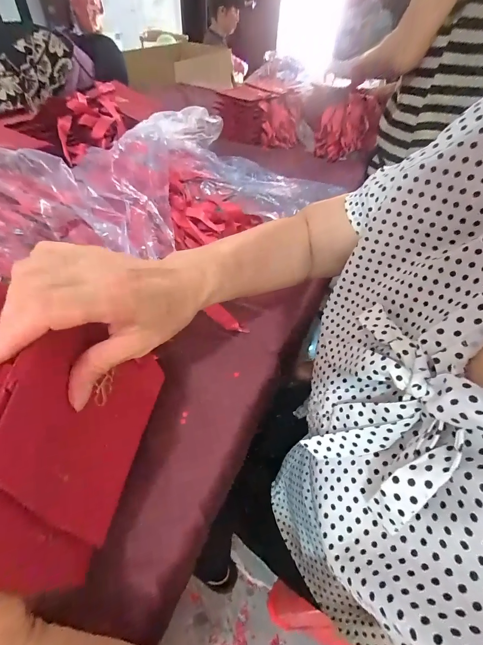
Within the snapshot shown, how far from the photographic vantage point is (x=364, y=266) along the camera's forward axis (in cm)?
27.9

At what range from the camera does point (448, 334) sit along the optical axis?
0.18m

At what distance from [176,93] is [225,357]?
1433mm

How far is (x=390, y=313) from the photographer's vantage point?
257 millimetres

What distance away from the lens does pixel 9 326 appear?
150 mm

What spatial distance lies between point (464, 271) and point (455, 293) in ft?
0.05

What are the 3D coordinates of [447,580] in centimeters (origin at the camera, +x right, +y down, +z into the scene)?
(10.6, 13.2, 15.4)

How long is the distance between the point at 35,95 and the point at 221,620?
163.6 cm

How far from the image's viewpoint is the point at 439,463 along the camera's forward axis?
0.17 metres

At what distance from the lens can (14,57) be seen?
934mm

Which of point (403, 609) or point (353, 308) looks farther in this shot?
point (353, 308)

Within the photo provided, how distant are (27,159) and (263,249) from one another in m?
0.33

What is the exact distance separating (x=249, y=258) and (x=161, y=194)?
1.021ft

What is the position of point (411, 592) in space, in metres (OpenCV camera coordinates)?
(0.087, 0.138, 0.154)

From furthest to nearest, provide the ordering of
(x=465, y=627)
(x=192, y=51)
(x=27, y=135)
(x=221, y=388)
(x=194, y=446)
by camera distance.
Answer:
1. (x=192, y=51)
2. (x=27, y=135)
3. (x=221, y=388)
4. (x=194, y=446)
5. (x=465, y=627)

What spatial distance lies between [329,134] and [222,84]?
70.13 inches

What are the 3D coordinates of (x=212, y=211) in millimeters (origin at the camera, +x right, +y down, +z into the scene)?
(-50, -192, 522)

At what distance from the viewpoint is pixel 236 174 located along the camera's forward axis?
2.134 ft

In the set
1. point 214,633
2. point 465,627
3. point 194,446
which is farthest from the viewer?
point 214,633

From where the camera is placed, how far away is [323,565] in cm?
35.2

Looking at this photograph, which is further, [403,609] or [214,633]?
[214,633]

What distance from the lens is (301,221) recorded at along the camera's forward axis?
1.082 feet

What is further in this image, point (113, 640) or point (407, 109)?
point (407, 109)
